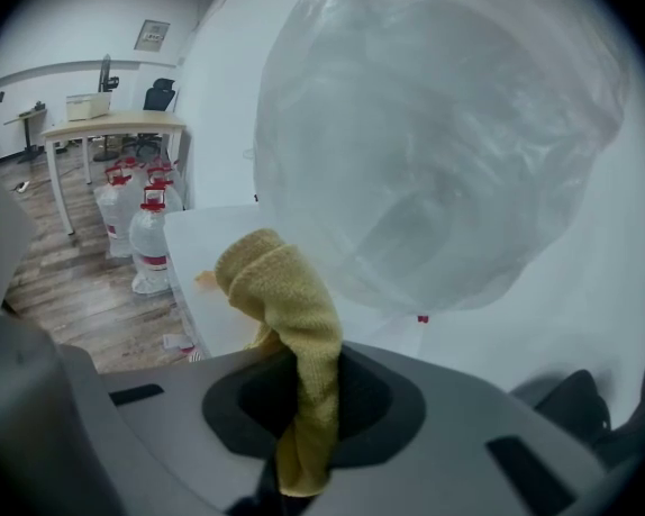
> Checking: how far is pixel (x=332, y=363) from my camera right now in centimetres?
8.3 centimeters
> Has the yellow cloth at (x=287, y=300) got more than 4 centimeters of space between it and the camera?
yes
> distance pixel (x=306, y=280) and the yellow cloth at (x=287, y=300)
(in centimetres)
1.4 centimeters
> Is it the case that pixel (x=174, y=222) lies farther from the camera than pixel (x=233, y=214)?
no
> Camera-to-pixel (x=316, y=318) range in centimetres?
8.3 centimeters
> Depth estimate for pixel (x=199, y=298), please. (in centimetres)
9.8 centimeters
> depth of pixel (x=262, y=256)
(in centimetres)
8.4 centimeters
